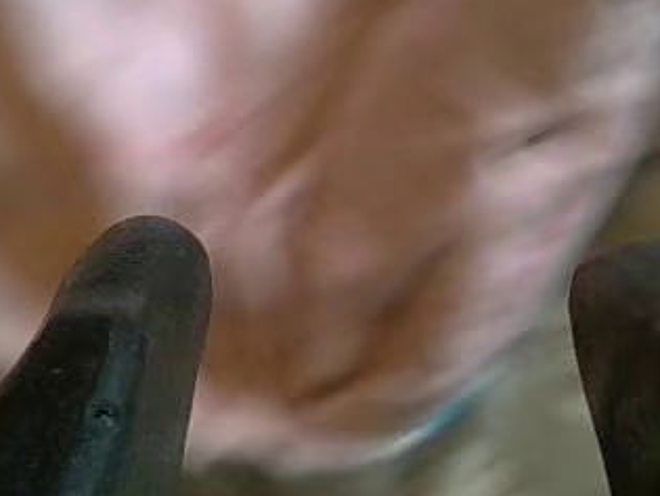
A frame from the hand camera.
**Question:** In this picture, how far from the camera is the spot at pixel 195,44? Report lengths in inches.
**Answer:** The spot at pixel 195,44 lies at roughly 13 inches from the camera.

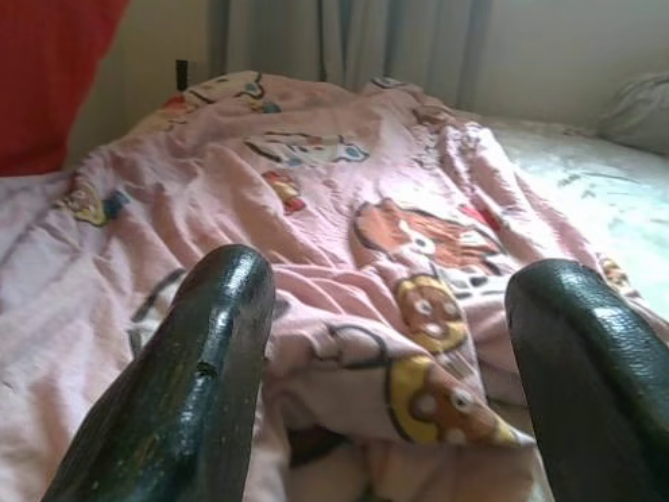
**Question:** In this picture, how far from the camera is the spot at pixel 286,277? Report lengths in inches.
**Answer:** The spot at pixel 286,277 lies at roughly 18 inches from the camera.

